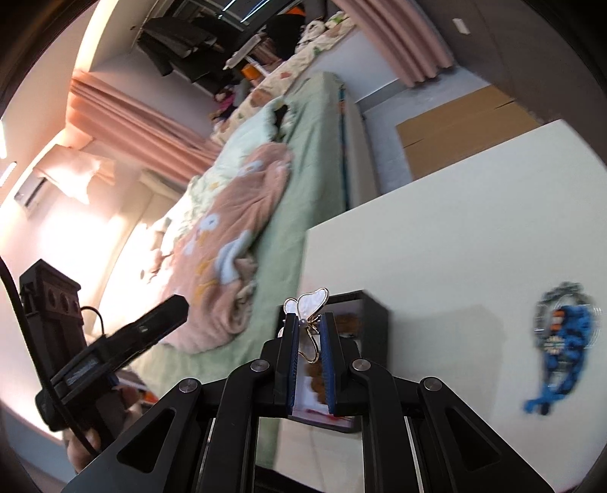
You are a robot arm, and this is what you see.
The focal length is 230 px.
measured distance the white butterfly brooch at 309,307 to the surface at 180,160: 221.9 cm
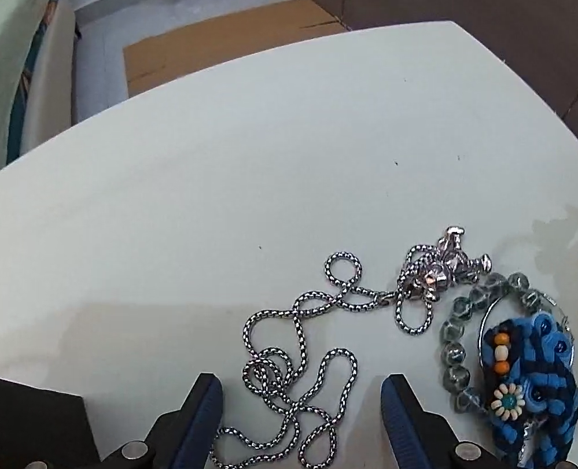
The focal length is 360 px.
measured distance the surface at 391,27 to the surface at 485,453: 26.0 cm
